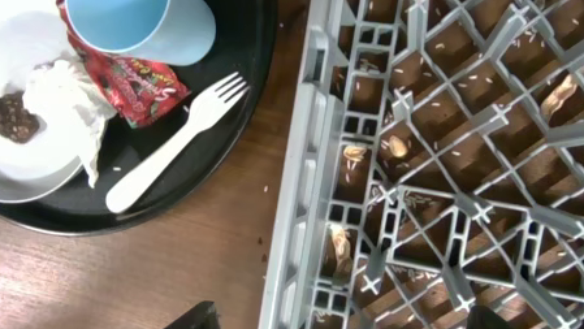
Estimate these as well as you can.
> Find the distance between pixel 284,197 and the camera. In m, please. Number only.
0.241
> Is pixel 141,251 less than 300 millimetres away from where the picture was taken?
No.
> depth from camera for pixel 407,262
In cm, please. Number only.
30.2
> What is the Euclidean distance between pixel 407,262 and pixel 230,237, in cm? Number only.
14.7
